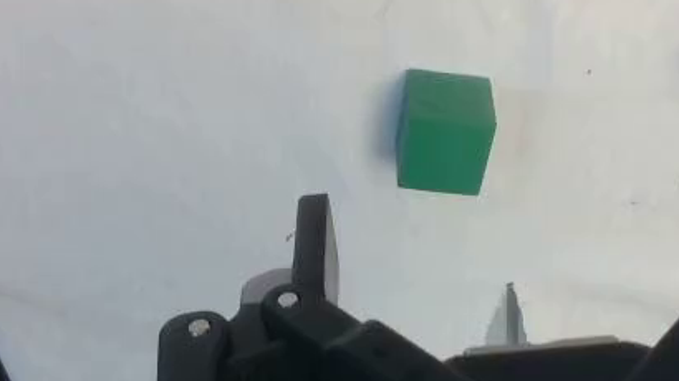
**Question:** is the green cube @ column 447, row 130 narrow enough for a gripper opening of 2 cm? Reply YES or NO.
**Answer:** NO.

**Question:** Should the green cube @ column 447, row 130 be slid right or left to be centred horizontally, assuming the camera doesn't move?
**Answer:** Left.

